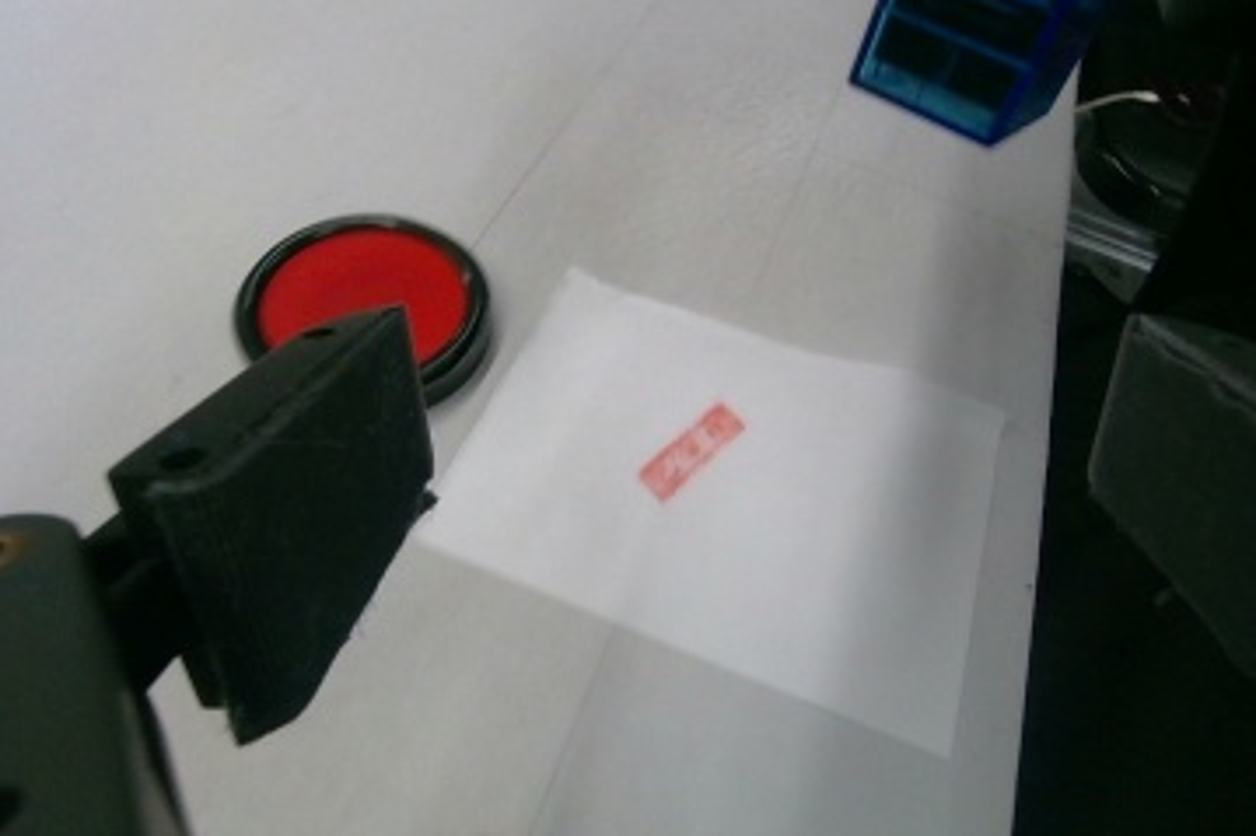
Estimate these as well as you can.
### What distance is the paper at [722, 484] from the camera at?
I'd estimate 0.220 m.

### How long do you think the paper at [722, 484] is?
I'd guess 0.149 m.

